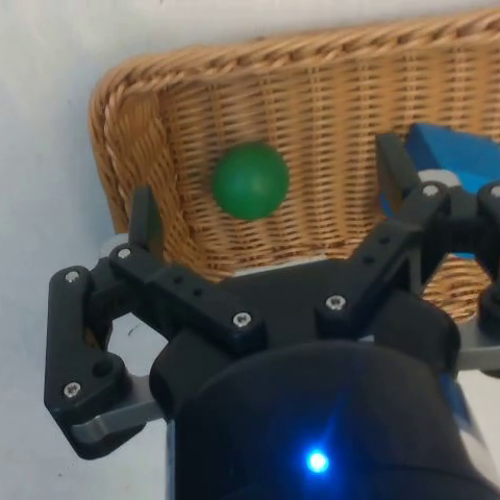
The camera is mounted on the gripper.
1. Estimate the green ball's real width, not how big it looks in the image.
Looks like 1.7 inches.
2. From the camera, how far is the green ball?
I'd estimate 13.7 inches.
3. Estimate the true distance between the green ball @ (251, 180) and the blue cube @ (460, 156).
Looks like 4.3 inches.
